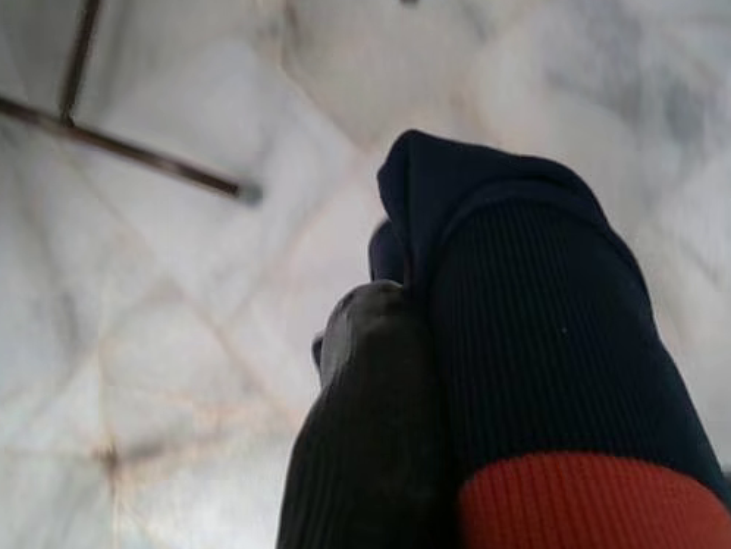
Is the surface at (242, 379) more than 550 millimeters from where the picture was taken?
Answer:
Yes
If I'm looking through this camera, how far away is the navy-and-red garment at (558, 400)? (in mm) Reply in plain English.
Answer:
Relative to the camera, the navy-and-red garment at (558, 400) sits at a depth of 59 millimeters.
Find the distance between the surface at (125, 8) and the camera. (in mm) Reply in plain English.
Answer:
The surface at (125, 8) has a depth from the camera of 808 millimeters.
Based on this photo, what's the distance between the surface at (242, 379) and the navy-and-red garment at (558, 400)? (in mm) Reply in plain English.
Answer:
Straight-line distance, the surface at (242, 379) to the navy-and-red garment at (558, 400): 679 millimeters.
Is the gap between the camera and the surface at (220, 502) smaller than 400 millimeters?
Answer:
No
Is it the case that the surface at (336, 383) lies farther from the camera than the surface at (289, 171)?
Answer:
No
